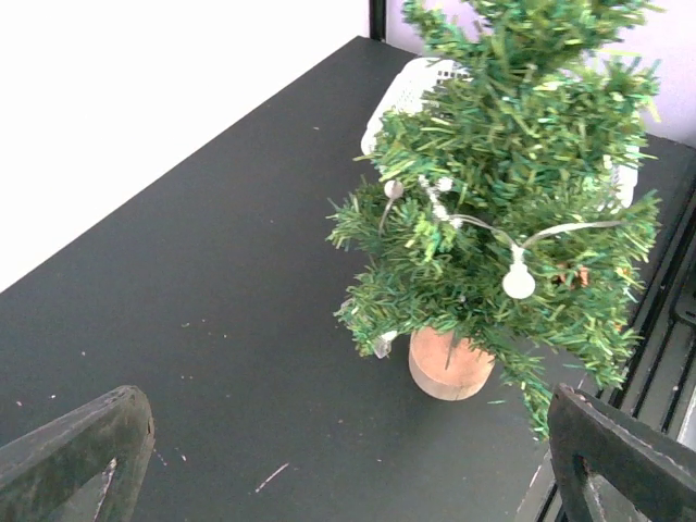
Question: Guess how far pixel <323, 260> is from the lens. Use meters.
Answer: 0.608 m

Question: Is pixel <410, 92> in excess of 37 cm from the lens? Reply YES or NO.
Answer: YES

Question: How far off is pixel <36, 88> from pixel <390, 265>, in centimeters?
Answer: 52.3 cm

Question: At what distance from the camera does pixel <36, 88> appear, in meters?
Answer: 0.533 m

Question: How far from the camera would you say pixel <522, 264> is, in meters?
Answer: 0.228 m

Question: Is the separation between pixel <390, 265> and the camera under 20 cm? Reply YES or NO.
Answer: NO

